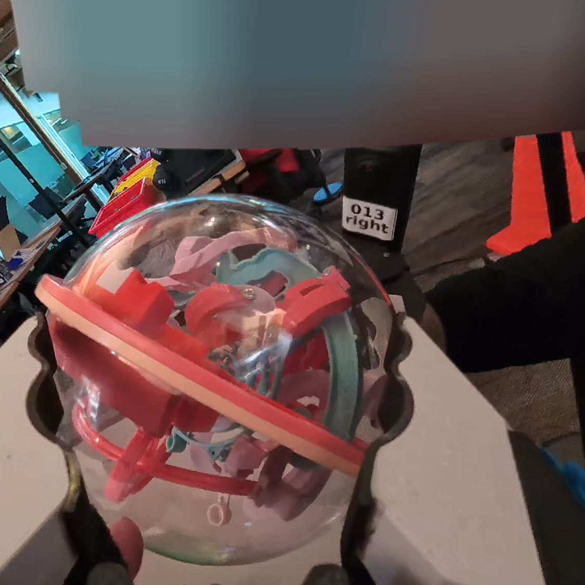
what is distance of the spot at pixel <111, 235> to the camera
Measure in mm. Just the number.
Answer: 145
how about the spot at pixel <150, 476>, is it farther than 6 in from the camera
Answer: No.
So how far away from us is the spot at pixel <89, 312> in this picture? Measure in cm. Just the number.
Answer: 10.5
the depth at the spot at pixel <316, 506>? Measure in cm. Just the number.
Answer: 12.7
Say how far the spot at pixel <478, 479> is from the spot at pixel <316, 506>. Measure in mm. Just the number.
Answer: 67
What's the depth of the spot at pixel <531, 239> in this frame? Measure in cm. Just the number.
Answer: 169.7
